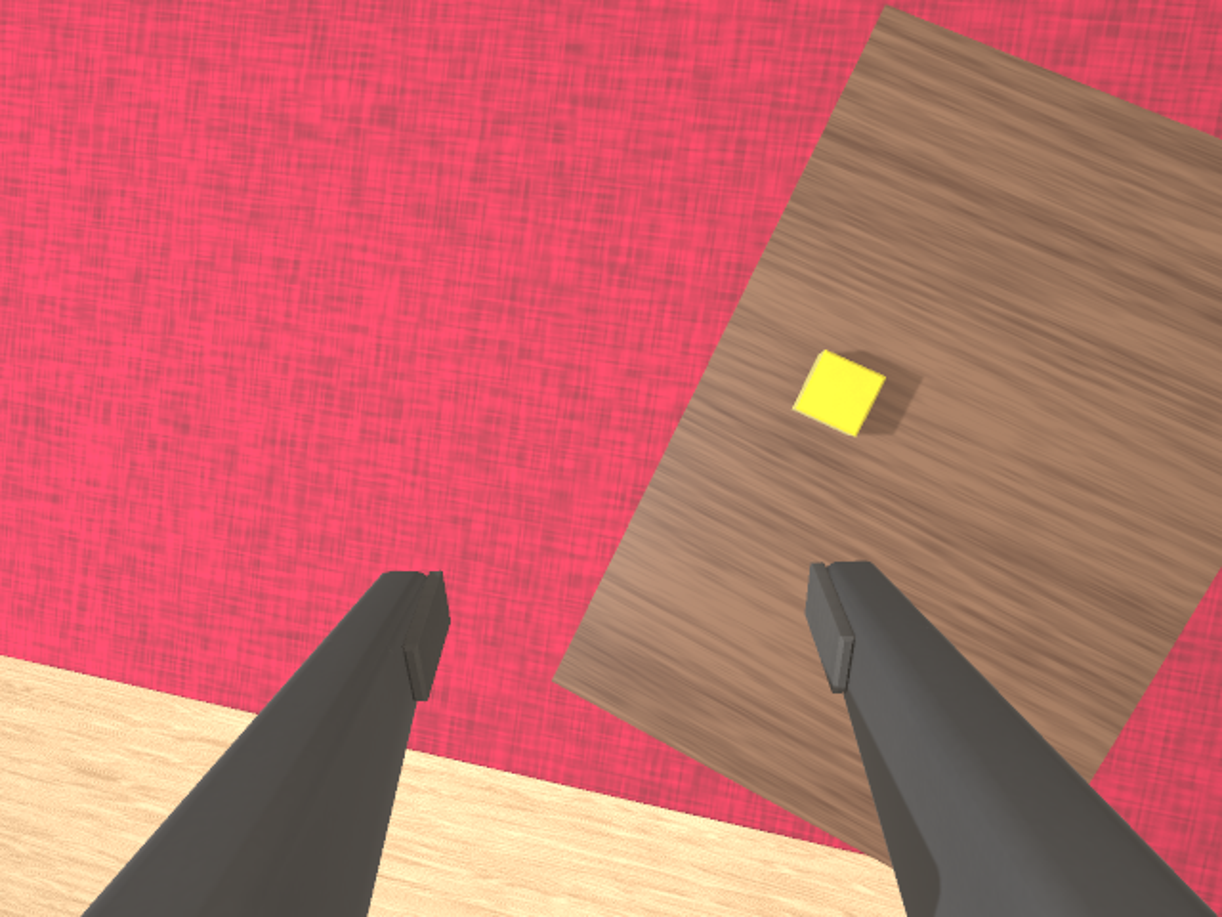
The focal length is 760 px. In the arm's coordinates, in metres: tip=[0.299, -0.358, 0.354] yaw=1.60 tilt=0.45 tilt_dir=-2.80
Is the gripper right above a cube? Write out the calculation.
Cube: pixel (839, 392)
Spot straight below the gripper: (708, 458)
Gap right in the image ~ 0.069 m
Gap up in the image ~ 0.034 m
Image right, in the arm's axes = (cos(yaw), sin(yaw)) = (cos(1.60), sin(1.60)) = (-0.029, 1.000)
Image up, in the arm's axes = (-sin(yaw), cos(yaw)) = (-1.000, -0.029)
Move = gap right * image right + gap up * image up = 0.069 * (-0.029, 1.000) + 0.034 * (-1.000, -0.029) = (-0.036, 0.068) m
New position = tip + move = (0.299, -0.358) + (-0.036, 0.068) = (0.263, -0.290) m
Length of the move = sqrt((-0.036)**2 + 0.068**2) = 0.077 m
Lined up (within 0.02 m)? 0.077 >= 0.02, so no
